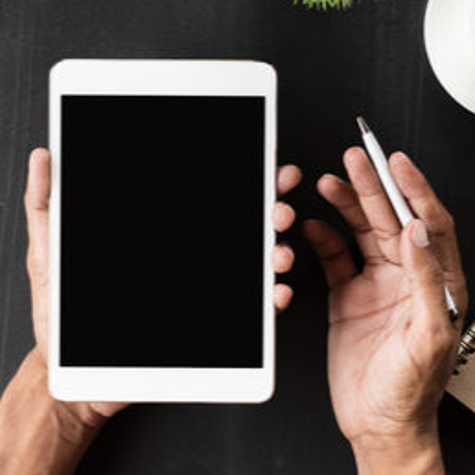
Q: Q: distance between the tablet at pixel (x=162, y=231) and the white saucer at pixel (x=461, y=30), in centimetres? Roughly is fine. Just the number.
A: 22
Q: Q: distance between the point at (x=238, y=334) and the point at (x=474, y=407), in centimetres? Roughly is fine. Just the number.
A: 16
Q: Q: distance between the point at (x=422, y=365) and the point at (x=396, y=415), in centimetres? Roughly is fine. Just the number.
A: 5
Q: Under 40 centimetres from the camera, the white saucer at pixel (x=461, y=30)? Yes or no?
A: no
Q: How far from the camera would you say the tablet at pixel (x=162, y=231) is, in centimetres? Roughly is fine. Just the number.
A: 74
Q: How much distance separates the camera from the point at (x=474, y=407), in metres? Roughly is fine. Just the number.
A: 0.77
